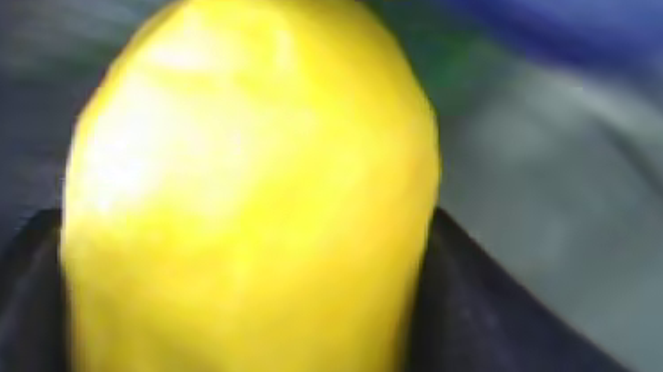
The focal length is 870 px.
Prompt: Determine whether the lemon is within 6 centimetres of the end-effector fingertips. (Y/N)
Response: Y

